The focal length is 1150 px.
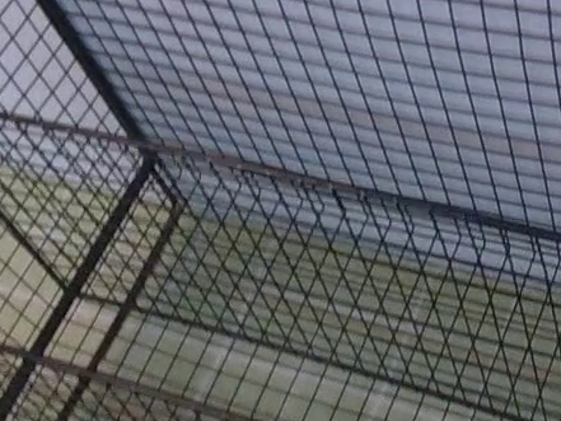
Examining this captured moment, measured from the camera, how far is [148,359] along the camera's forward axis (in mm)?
664

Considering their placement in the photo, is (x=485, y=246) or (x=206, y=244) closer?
(x=485, y=246)

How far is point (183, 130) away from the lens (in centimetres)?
63.7

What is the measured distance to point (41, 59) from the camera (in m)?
0.63

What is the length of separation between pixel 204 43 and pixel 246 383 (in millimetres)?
189

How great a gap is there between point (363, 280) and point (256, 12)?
0.625 feet

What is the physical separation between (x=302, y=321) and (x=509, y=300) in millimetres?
117

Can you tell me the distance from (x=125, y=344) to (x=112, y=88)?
0.15 metres

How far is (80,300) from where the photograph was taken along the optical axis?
0.71m

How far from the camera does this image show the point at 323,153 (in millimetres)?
591

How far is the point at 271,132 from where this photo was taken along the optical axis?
597 mm

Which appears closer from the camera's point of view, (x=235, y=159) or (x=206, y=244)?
(x=235, y=159)

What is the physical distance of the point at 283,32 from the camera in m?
0.52

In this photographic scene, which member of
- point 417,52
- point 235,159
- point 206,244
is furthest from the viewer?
point 206,244

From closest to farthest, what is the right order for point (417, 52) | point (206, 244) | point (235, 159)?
point (417, 52)
point (235, 159)
point (206, 244)

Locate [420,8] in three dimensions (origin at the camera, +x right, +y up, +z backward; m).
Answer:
(0.056, 0.081, -0.463)

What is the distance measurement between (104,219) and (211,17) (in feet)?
0.79

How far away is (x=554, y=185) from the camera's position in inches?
20.53

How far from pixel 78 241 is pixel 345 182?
0.698 feet

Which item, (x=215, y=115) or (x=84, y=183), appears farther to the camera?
(x=84, y=183)

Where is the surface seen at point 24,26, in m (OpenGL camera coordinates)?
(-0.128, 0.093, -0.609)

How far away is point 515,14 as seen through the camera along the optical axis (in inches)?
17.31

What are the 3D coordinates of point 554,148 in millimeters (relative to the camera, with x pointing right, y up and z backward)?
(120, 28, -499)
